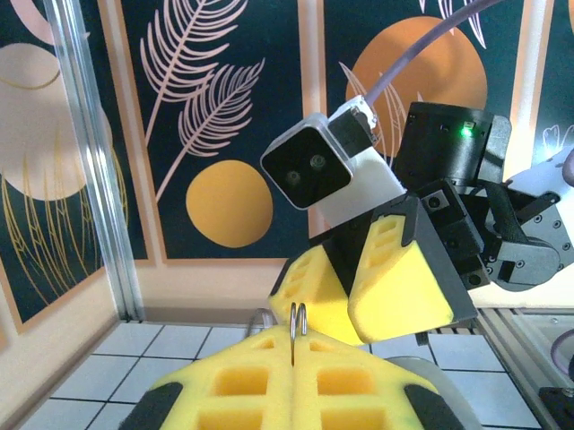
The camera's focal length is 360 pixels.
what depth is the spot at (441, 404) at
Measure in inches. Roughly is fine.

Roughly 2in

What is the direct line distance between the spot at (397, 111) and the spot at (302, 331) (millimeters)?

Roughly 600mm

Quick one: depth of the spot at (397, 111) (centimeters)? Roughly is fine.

Roughly 61cm

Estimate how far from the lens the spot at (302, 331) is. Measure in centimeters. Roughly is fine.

Roughly 9cm

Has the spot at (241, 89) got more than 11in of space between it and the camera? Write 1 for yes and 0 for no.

1

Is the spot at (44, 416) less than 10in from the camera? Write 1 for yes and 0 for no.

0

